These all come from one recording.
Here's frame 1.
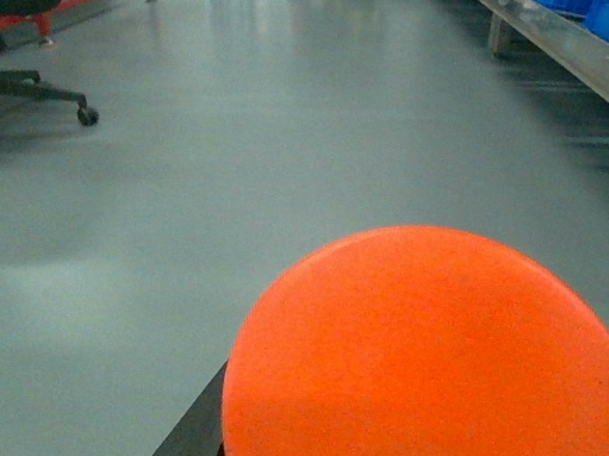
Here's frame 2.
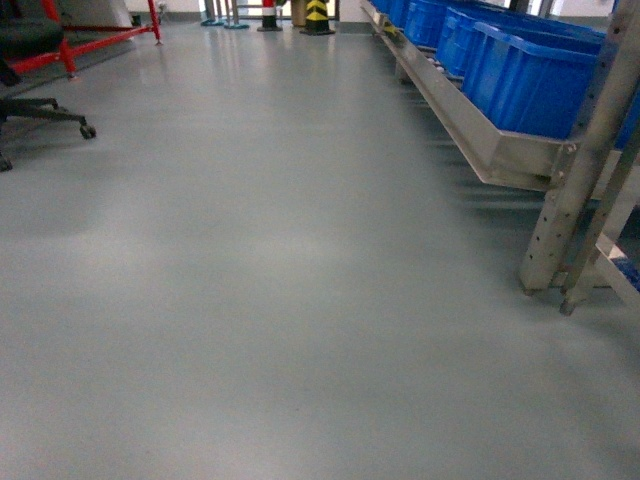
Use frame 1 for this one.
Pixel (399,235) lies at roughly 2.6 in from the camera.
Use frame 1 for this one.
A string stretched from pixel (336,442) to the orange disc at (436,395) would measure 0.5 in.
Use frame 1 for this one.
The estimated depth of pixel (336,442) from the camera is 2.4 in.
